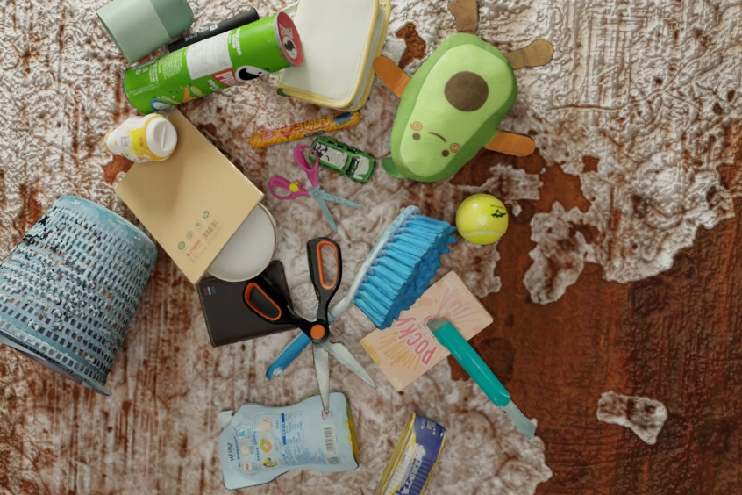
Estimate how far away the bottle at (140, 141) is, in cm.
107.7
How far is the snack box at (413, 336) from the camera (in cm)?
104.8
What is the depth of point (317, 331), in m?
1.020
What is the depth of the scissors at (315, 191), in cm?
105.7
